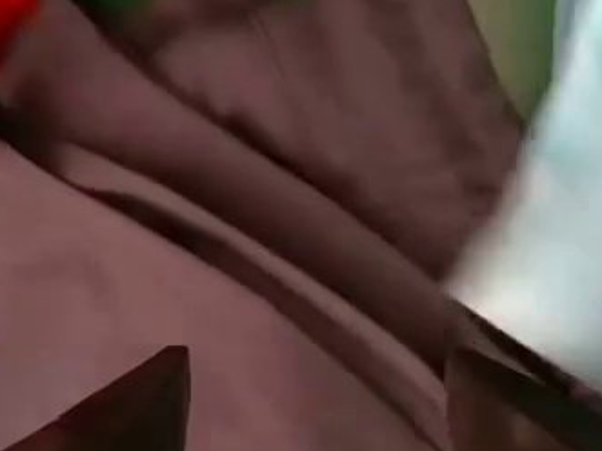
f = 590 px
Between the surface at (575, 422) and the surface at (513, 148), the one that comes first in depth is the surface at (575, 422).
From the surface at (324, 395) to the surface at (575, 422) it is 87 mm.
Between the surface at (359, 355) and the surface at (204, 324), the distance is 43 mm.
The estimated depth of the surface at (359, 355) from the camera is 157 mm.
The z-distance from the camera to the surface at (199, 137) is 159 mm.
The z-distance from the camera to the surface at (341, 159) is 160 mm.
